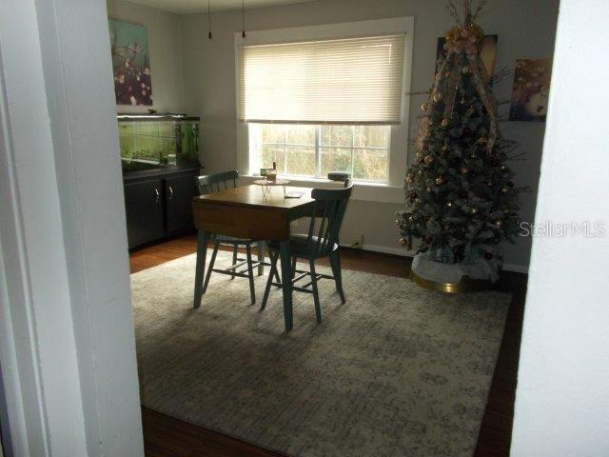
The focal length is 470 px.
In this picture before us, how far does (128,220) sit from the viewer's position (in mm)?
4332

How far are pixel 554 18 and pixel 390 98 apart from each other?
1361mm

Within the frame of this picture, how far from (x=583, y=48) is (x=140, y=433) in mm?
975

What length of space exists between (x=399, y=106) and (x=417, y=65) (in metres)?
0.37

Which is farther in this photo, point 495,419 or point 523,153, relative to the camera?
point 523,153

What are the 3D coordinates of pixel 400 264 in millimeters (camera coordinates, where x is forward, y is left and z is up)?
(4230, -864, -323)

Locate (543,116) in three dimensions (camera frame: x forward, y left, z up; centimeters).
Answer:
(367, -188, 88)

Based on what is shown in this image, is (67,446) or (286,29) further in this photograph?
(286,29)

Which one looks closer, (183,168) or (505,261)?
(505,261)

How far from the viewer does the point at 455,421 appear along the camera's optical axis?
6.59 feet

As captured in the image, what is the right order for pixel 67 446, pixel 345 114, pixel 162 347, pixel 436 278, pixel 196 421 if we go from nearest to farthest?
pixel 67 446
pixel 196 421
pixel 162 347
pixel 436 278
pixel 345 114

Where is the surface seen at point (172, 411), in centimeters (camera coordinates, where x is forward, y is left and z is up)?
(207, 58, -81)

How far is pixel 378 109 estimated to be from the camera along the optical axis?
14.0 feet

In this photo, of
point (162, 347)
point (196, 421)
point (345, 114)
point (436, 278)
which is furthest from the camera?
point (345, 114)

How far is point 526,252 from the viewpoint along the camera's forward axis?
396 centimetres

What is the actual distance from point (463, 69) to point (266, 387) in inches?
98.3

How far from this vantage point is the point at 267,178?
3430 millimetres

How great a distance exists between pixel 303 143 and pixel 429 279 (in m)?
2.00

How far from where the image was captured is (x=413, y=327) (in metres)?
2.91

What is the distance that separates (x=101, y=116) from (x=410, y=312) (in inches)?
107

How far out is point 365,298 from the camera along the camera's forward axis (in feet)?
11.1

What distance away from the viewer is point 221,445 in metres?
1.88

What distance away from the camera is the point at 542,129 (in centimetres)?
375
